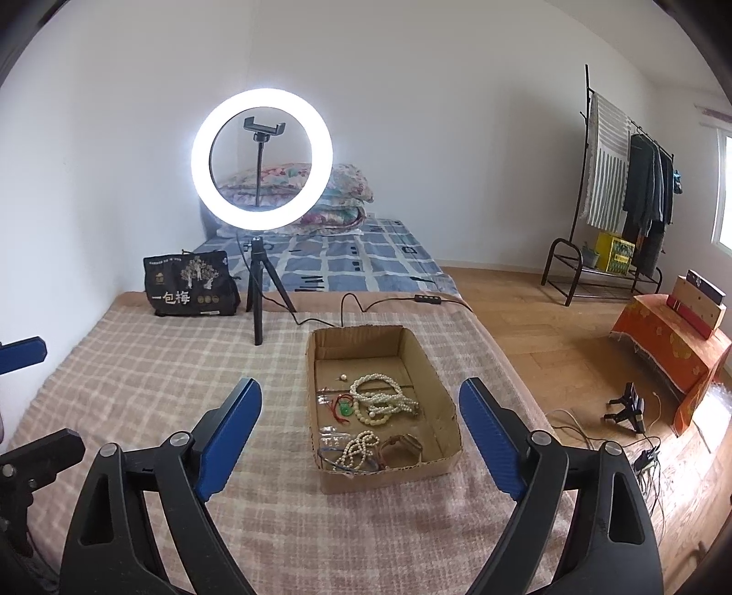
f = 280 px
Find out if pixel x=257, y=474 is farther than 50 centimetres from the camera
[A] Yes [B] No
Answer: [B] No
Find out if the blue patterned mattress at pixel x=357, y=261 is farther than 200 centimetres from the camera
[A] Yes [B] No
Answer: [B] No
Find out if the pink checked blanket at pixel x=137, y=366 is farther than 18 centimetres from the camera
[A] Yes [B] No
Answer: [A] Yes
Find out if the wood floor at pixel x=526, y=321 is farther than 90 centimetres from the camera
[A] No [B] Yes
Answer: [B] Yes
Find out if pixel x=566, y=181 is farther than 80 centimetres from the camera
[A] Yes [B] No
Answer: [A] Yes
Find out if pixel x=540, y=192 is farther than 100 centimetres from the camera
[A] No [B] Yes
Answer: [B] Yes
